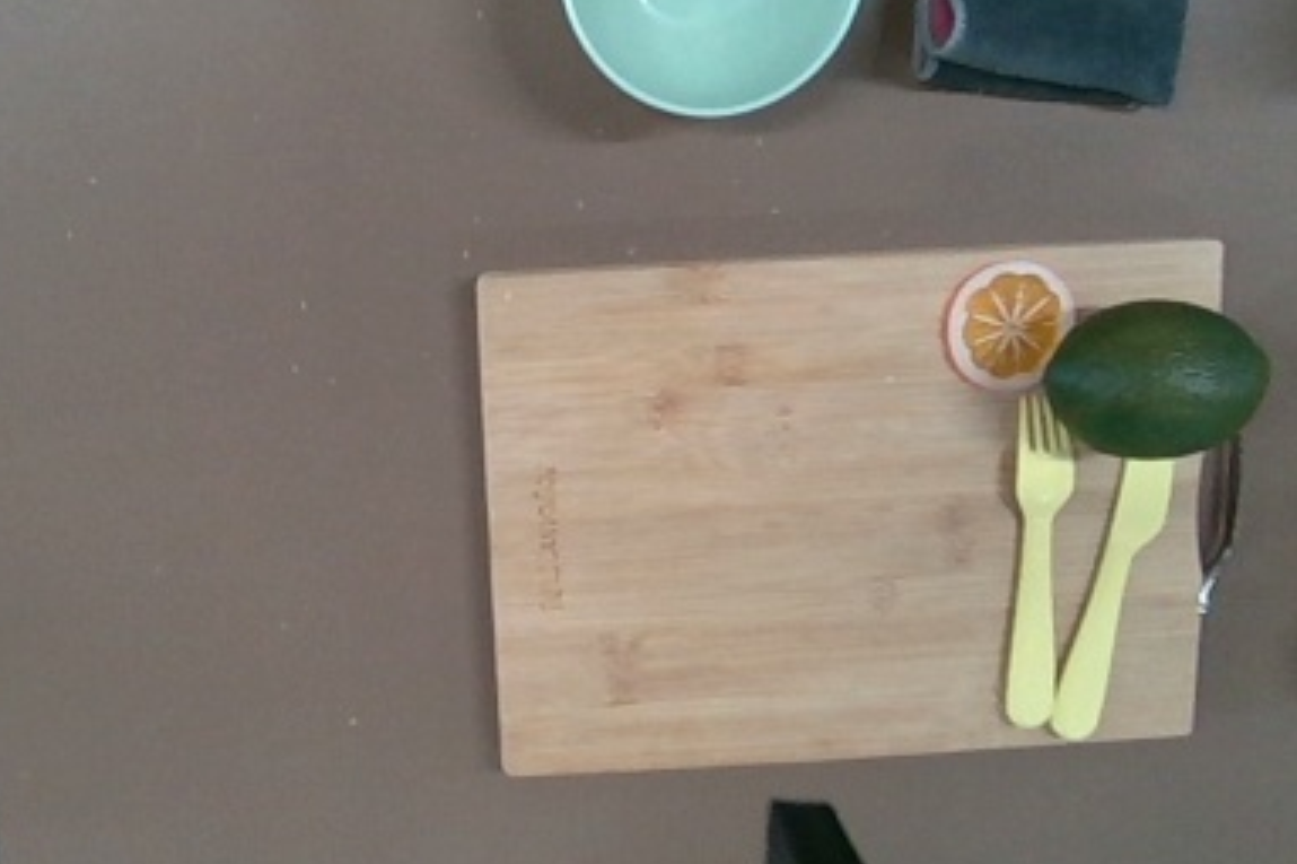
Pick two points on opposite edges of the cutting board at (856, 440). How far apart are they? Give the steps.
True span: about 23.6 cm
Opposite edges: (847, 259), (873, 753)
Span in pixels = sqrt((873 - 847)^2 + (753 - 259)^2) = 495 px
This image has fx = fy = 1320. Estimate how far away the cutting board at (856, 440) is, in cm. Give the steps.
Distance from the camera = focal length * true span / span in pixels = 1320 * 23.6 / 495 = 62.9 cm
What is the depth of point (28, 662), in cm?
62.0
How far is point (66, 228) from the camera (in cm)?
58.1
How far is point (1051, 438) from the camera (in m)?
0.579
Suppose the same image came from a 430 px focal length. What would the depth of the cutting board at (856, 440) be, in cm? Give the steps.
Distance from the camera = focal length * true span / span in pixels = 430 * 23.6 / 495 = 20.5 cm
